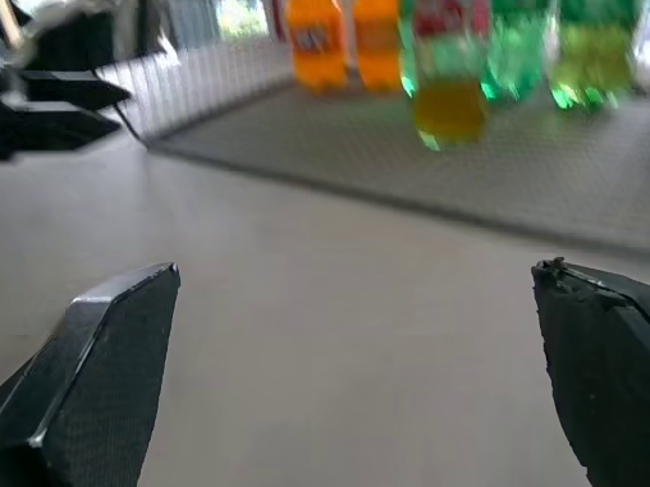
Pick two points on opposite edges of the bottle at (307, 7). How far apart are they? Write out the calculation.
Actual size ≈ 5.4 cm
Edge pixels: (286, 10), (338, 5)
Size in the image = √((338 − 286)² + (10 − 5)²) = 52 px
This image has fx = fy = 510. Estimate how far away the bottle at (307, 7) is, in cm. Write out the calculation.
Depth = focal length × actual size / size in the image = 510 × 5.4 / 52 = 53.0 cm
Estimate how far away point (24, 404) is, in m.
0.060
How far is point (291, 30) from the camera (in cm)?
53.1
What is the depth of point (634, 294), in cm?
7.3
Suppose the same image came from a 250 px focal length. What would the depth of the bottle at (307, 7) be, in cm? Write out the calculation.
Depth = focal length × actual size / size in the image = 250 × 5.4 / 52 = 26.0 cm
